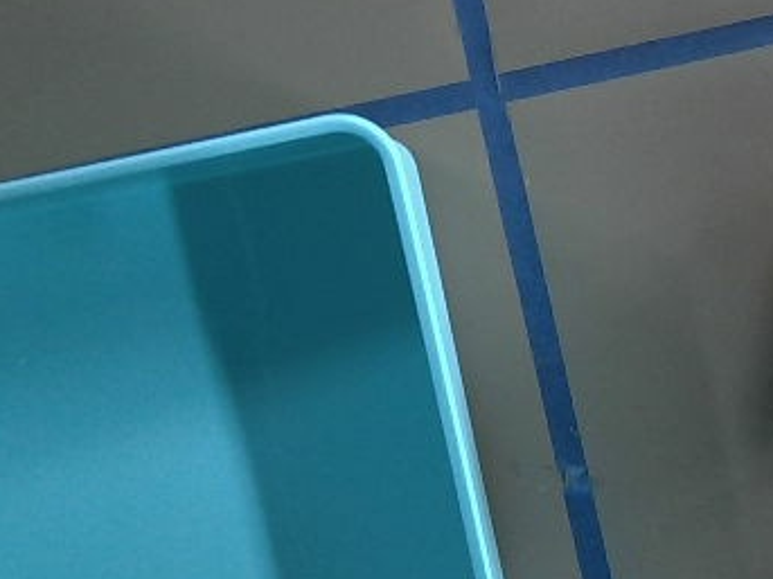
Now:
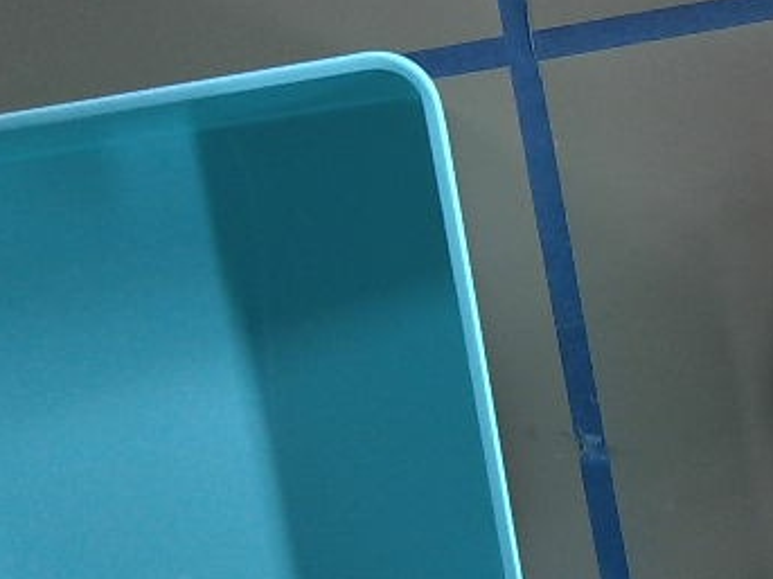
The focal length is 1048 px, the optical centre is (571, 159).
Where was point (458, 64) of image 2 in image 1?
[426, 108]
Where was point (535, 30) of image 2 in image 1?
[500, 73]
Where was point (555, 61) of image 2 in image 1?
[522, 102]
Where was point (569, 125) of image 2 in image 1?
[539, 164]
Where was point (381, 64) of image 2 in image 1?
[341, 126]
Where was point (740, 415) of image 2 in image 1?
[719, 442]
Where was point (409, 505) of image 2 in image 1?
[397, 544]
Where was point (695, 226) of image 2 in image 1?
[667, 258]
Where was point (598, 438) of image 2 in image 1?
[580, 469]
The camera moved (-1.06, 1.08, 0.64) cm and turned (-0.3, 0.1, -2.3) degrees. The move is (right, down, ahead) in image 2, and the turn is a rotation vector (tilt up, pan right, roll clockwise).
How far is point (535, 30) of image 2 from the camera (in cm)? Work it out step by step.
Same point in image 1: (500, 73)
Lens distortion: small
With the camera's turn undone = (500, 73) rotated by (0.3, -0.1, 2.3) degrees = (502, 65)
Disparity in y = 65 − 30 = 35 px
Pixels from centre = 65 − 159 = -94 px
Depth = (focal length × move down − pixels from centre × move ahead) / disparity = (1048 × 1.08 − (-94) × 0.64) / 35 = (1131.84 − (-60.16)) / 35 = 1192 / 35 = 34.1 cm
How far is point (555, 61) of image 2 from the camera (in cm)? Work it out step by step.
Same point in image 1: (522, 102)
Lens distortion: small
With the camera's turn undone = (522, 102) rotated by (0.3, -0.1, 2.3) degrees = (523, 95)
Disparity in y = 95 − 61 = 34 px
Pixels from centre = 95 − 159 = -64 px
Depth = (focal length × move down − pixels from centre × move ahead) / disparity = (1048 × 1.08 − (-64) × 0.64) / 34 = (1131.84 − (-40.96)) / 34 = 1172.8 / 34 = 34.5 cm
